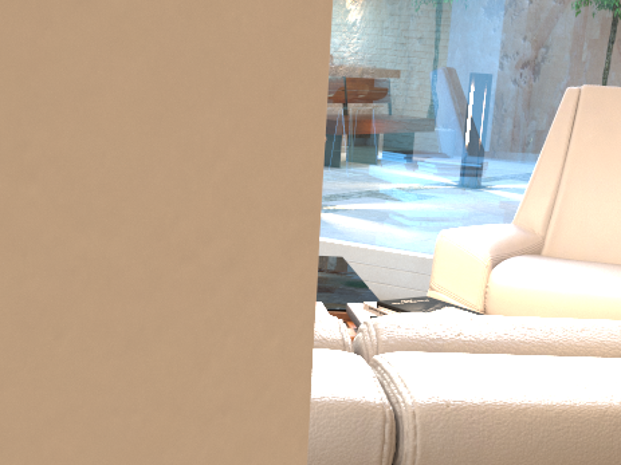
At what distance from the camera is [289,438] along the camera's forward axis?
27.4 inches

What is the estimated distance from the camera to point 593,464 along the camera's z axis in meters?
1.14

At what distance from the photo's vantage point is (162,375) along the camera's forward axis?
1.93 ft

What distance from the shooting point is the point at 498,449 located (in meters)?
1.13

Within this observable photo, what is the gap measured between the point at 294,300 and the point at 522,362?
64cm

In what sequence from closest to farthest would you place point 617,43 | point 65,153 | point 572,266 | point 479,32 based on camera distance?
point 65,153, point 572,266, point 617,43, point 479,32

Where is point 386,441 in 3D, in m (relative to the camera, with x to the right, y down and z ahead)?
(0.07, 0.20, 1.11)

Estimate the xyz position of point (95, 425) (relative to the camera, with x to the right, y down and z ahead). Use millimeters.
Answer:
(-101, 89, 551)

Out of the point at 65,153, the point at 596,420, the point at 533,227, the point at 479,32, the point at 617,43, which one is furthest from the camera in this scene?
the point at 479,32

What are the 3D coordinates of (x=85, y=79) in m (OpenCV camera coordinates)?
(-0.09, -0.06, 0.53)

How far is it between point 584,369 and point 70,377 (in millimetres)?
830

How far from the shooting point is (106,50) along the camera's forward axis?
537mm

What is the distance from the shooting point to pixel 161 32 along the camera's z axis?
566 mm

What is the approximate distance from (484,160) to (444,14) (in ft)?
2.00

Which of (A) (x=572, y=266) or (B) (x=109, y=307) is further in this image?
(A) (x=572, y=266)

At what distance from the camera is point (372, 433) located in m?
1.11

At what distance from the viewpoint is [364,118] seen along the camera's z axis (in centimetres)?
552

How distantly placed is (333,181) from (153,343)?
5062 millimetres

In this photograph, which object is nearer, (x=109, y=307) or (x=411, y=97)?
(x=109, y=307)

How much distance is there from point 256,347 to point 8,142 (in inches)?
8.2

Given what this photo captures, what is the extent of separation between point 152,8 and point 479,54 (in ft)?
15.5

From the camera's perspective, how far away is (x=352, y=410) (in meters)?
1.12

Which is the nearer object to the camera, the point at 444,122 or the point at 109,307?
the point at 109,307
